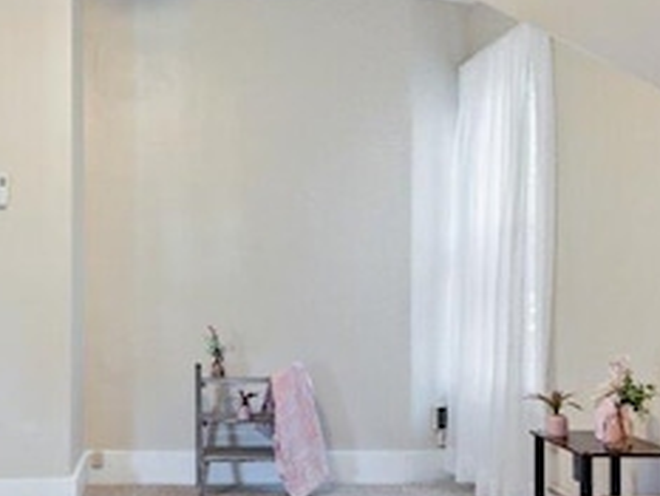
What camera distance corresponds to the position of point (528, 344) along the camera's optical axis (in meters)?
3.96

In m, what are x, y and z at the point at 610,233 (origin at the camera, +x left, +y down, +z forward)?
(-0.99, -0.05, 3.45)

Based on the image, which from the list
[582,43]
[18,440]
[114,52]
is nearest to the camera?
[582,43]

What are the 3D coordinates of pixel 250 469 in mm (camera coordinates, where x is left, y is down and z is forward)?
(439, 1183, 4594)

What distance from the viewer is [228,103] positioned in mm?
4606

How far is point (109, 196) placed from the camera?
176 inches

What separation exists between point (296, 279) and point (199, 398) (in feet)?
2.88

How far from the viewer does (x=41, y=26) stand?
3.87 meters

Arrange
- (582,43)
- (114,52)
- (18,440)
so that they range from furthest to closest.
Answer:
(114,52) > (18,440) > (582,43)

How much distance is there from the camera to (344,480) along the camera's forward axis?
463 centimetres

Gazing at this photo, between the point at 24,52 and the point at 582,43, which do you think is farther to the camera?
the point at 24,52

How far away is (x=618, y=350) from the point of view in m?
3.38

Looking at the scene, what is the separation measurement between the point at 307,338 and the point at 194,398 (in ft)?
2.24

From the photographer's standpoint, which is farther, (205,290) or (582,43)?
(205,290)

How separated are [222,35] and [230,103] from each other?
36 centimetres

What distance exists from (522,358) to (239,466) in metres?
1.58

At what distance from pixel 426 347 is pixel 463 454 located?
0.59m

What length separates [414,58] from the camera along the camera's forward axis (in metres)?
4.79

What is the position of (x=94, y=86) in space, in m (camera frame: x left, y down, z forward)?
(1.26, -0.86, 4.46)

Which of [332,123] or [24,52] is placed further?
[332,123]

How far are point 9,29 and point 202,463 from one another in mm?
2279

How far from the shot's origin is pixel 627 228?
3.34 m

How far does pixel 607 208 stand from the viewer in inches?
137
